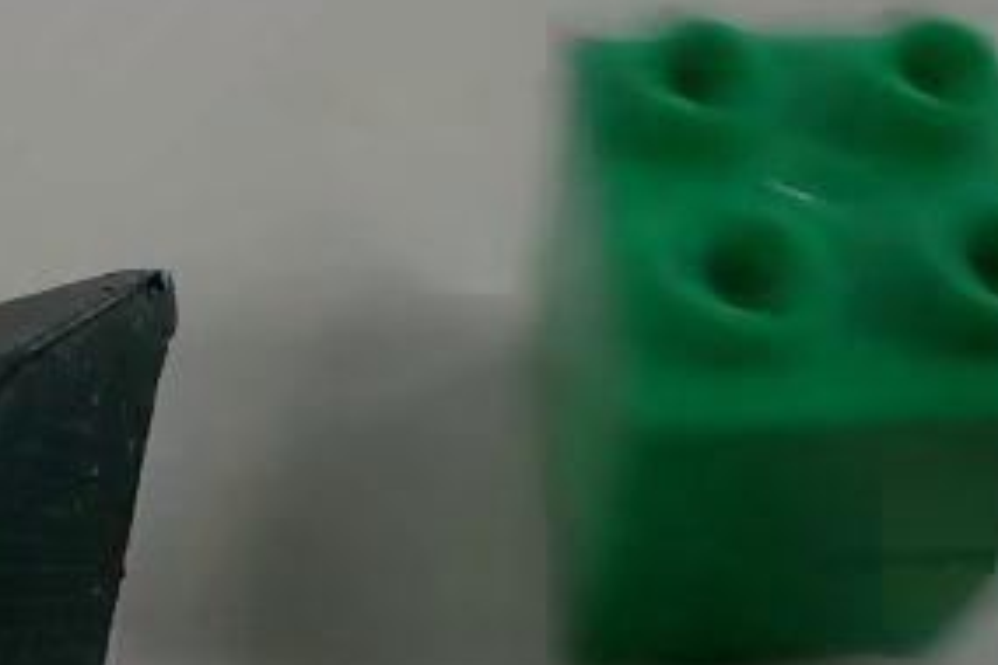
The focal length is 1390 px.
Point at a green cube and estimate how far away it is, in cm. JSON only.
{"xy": [838, 344], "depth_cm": 8.3}
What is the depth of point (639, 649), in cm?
10.4
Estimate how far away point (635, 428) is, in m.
0.08
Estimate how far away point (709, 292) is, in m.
0.08
